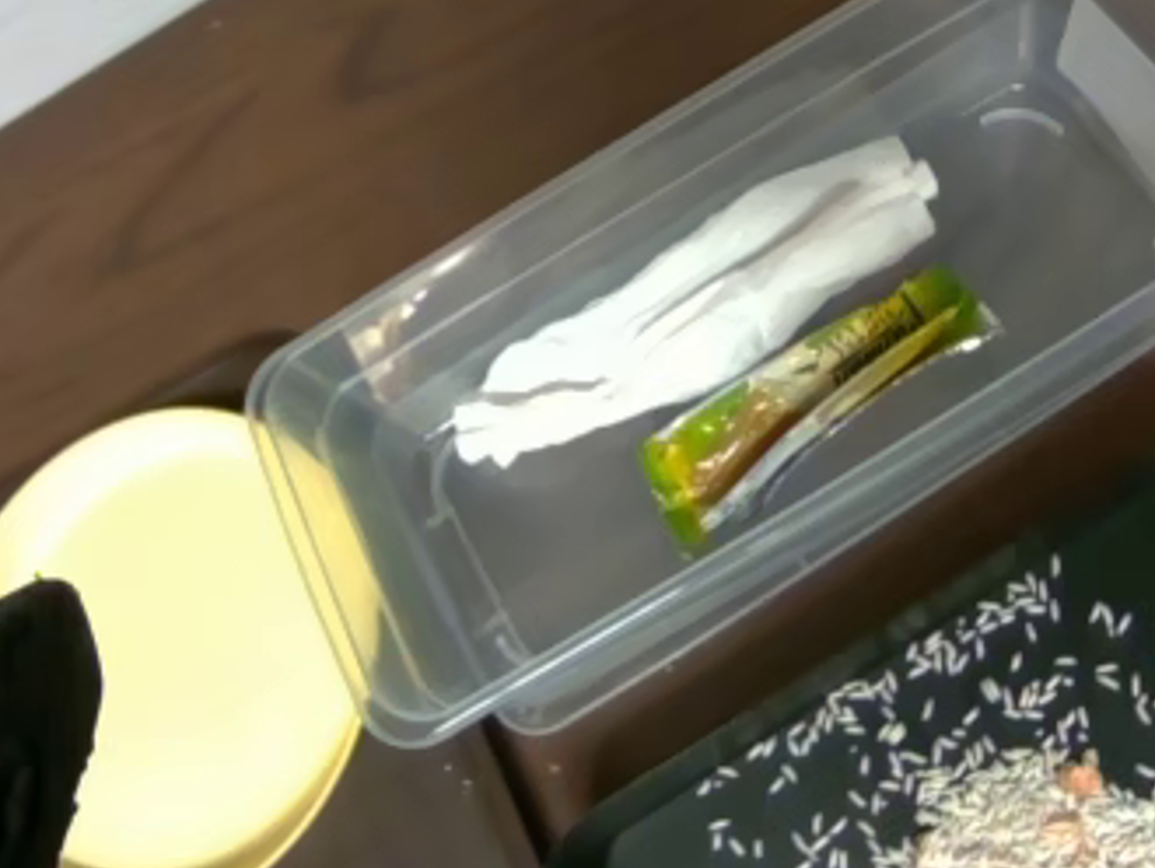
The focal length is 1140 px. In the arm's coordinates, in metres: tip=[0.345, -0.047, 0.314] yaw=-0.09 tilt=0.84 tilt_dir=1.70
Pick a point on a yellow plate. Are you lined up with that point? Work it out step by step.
Yellow plate: at (141, 519)
Where the gripper would land if lowered vertically: (866, 727)
Gap right in the image ≈ -0.289 m
Gap up in the image ≈ 0.077 m
Image right, in the arm's axes = (cos(yaw), sin(yaw)) = (cos(-0.09), sin(-0.09)) = (0.996, -0.090)
Image up, in the arm's axes = (-sin(yaw), cos(yaw)) = (0.090, 0.996)
Move = gap right × image right + gap up × image up = -0.289 × (0.996, -0.090) + 0.077 × (0.090, 0.996) = (-0.281, 0.103) m
Goal = tip + move = (0.345, -0.047) + (-0.281, 0.103) = (0.064, 0.056) m
Distance to move = √((-0.281)² + 0.103²) = 0.299 m
Lined up (within 0.02 m)? 0.299 ≥ 0.02, so no
